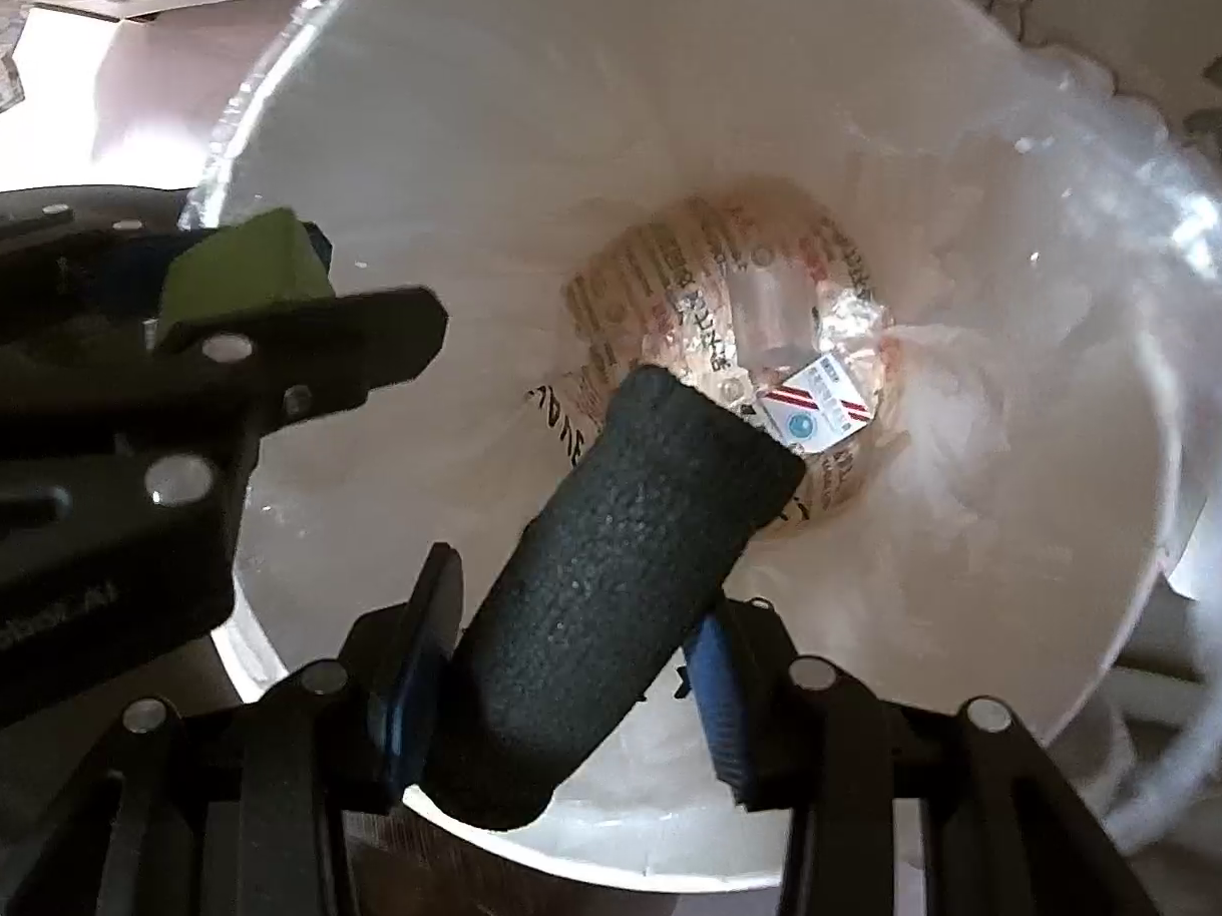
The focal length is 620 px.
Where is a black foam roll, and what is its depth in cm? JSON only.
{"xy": [630, 553], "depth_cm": 8.5}
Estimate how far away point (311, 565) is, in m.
0.183
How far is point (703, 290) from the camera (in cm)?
36.5
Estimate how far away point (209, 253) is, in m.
0.099
